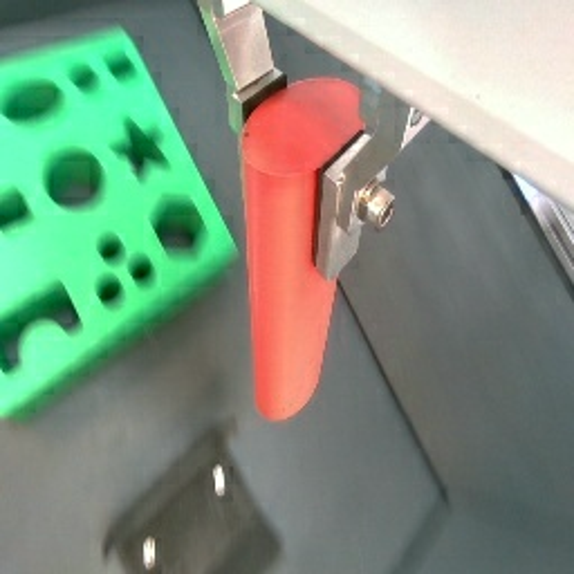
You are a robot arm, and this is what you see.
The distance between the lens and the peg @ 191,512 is 33.4 centimetres.
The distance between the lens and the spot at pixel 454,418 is 43.1 centimetres.
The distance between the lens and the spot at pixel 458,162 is 40.4 centimetres.
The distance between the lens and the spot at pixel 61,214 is 31.9 centimetres.
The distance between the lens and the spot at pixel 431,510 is 43.9 centimetres.
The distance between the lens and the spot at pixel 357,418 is 43.3 centimetres.
